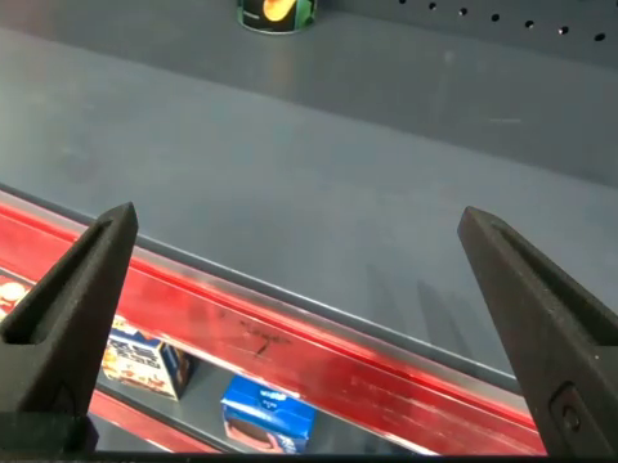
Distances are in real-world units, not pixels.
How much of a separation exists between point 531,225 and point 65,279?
0.793 feet

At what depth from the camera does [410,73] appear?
352mm

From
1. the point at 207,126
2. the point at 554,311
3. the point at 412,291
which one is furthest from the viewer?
the point at 207,126

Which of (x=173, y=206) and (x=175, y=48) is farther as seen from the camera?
(x=175, y=48)

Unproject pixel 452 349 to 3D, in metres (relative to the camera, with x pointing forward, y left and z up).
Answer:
(0.195, -0.064, -0.053)

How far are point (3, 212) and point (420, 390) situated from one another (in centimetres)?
24.6

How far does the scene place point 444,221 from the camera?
0.802ft

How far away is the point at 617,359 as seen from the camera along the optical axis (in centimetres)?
7.9

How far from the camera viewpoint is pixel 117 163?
25.2 cm

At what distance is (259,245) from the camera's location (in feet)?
0.73

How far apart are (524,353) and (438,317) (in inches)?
4.22

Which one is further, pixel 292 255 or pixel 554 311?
pixel 292 255

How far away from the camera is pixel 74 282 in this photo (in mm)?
88

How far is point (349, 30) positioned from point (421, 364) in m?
0.32

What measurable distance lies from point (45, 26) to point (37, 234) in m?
0.24

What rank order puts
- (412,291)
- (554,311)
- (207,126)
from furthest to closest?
(207,126) > (412,291) > (554,311)

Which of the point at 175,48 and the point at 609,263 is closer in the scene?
the point at 609,263

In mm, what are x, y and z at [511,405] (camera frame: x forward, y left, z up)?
(185, -85, -74)

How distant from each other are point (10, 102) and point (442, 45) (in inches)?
14.07

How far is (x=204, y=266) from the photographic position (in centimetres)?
20.7

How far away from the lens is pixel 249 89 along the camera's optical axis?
31.7 centimetres

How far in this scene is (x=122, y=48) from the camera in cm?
34.2

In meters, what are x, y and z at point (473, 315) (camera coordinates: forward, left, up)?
(0.207, -0.077, -0.040)
